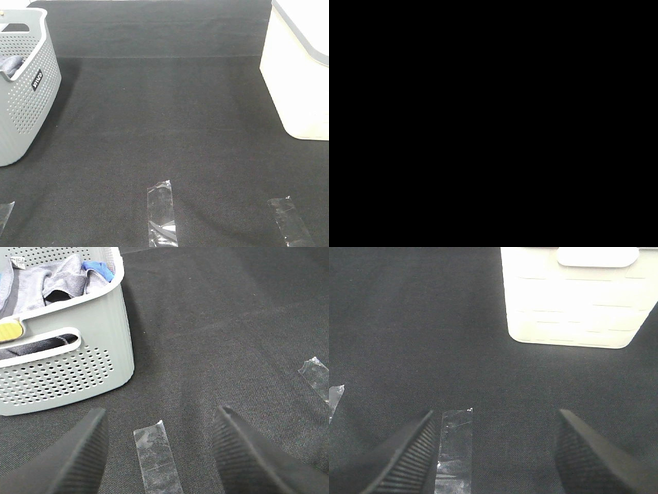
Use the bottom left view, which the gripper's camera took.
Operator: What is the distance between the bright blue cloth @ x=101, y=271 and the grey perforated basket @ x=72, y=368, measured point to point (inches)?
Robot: 9.4 inches.
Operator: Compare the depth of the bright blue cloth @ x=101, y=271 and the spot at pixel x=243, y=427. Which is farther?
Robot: The bright blue cloth @ x=101, y=271.
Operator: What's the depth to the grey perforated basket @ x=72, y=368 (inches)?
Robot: 14.3 inches.
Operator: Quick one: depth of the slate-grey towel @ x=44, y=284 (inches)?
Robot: 19.0 inches.
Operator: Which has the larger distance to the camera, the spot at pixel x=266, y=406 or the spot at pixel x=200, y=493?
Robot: The spot at pixel x=266, y=406.
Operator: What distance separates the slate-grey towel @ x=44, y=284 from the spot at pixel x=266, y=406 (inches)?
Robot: 16.8 inches.
